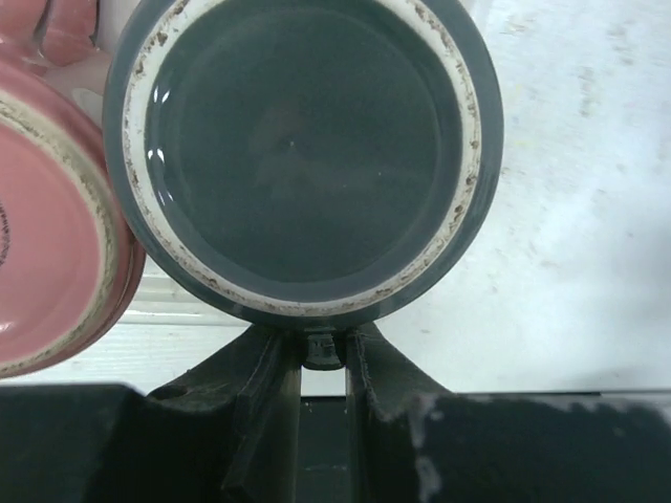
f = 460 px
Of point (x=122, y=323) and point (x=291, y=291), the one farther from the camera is point (x=122, y=323).
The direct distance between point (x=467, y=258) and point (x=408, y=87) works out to 22 centimeters.
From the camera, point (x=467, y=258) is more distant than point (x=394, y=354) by 21 centimeters.
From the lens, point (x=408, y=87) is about 9 centimeters away.
